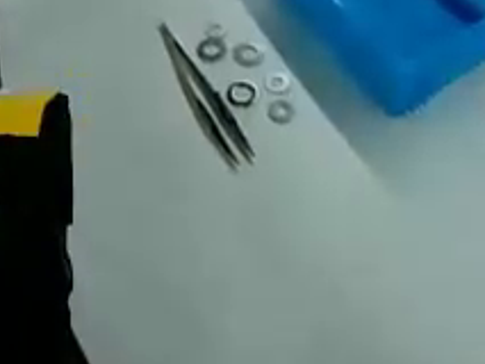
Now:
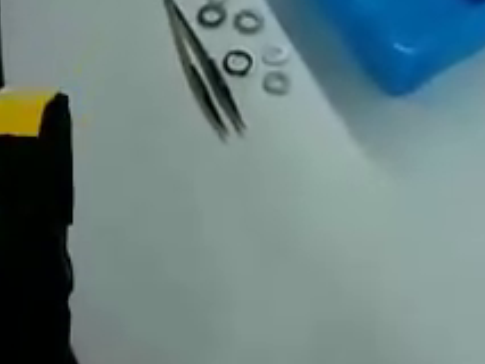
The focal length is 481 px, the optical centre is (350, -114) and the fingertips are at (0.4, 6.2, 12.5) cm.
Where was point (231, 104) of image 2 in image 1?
[238, 134]
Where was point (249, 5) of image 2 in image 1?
[247, 38]
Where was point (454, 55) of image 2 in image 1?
[449, 74]
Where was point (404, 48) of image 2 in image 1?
[401, 70]
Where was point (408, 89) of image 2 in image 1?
[407, 110]
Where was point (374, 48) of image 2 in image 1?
[372, 72]
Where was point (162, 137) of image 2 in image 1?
[167, 164]
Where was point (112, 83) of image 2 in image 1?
[117, 118]
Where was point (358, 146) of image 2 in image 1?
[361, 166]
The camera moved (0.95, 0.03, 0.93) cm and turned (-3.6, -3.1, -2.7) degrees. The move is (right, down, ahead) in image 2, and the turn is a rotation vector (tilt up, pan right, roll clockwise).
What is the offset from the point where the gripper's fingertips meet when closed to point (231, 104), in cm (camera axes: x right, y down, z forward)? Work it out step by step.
Match in image 1: (238, 134)
Lens distortion: too large to triangulate
Depth ≈ 23.9 cm
Right of the camera ≈ -6.5 cm
Down from the camera ≈ 12.0 cm
From the fingertips = (right, down, depth) - fingertips = (-6.5, 12.0, 23.9) - (0.4, 6.2, 12.5) = (-6.9, 5.8, 11.4) cm
Between the fingers? no
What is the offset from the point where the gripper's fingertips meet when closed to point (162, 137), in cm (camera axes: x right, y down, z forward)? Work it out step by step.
Match in image 1: (167, 164)
Lens distortion: too large to triangulate
Depth ≈ 21.5 cm
Right of the camera ≈ -9.9 cm
Down from the camera ≈ 13.3 cm
From the fingertips = (right, down, depth) - fingertips = (-9.9, 13.3, 21.5) - (0.4, 6.2, 12.5) = (-10.3, 7.1, 9.0) cm
Between the fingers? no
